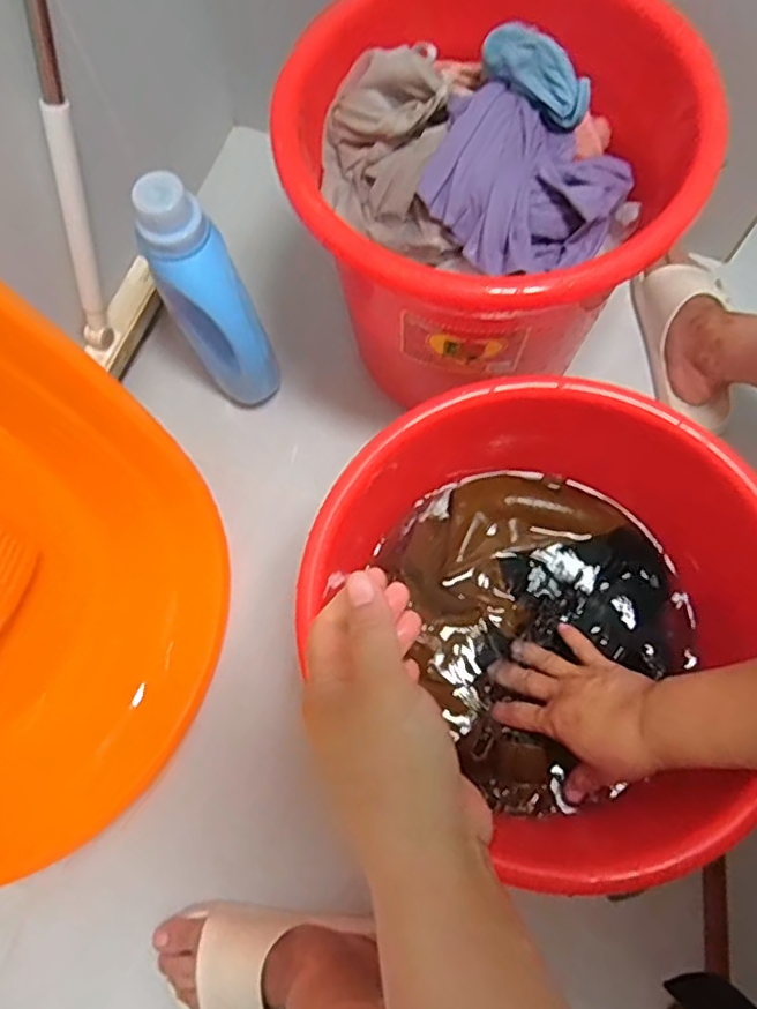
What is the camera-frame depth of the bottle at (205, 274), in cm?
72.6
